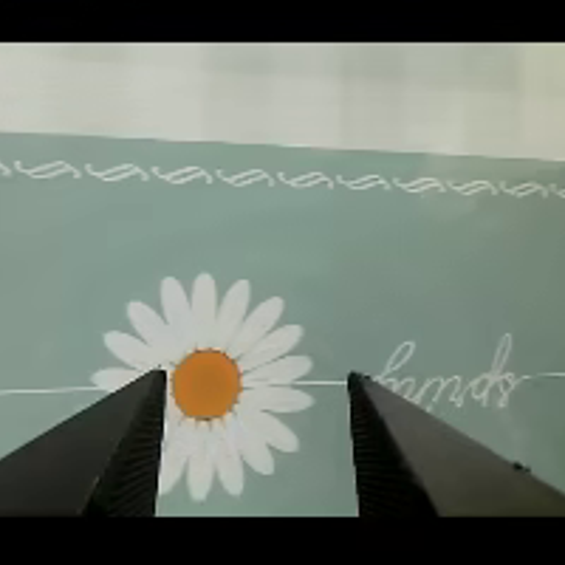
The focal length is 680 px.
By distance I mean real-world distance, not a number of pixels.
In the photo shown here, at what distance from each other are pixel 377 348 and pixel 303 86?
0.509ft

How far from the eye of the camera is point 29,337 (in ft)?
1.11

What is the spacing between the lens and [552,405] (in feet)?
1.37

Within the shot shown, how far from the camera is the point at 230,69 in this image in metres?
0.37

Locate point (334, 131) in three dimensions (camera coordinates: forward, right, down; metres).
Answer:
(0.389, 0.030, -0.086)

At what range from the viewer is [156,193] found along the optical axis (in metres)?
0.36

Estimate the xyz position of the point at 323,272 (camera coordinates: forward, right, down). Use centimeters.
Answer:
(38.4, 2.3, -0.6)

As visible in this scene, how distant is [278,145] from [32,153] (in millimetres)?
131

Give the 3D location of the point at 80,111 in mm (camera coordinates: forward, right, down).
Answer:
(352, -105, -89)

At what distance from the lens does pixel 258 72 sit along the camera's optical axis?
37.8 centimetres

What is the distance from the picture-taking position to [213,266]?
1.203 ft

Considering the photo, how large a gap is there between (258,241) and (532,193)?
0.18 meters

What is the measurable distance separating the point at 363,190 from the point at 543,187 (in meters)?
0.12

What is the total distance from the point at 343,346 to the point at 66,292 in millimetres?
153

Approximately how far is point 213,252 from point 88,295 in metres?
0.07

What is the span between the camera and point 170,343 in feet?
1.18

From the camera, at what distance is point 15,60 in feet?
1.13

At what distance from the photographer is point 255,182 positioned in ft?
1.23
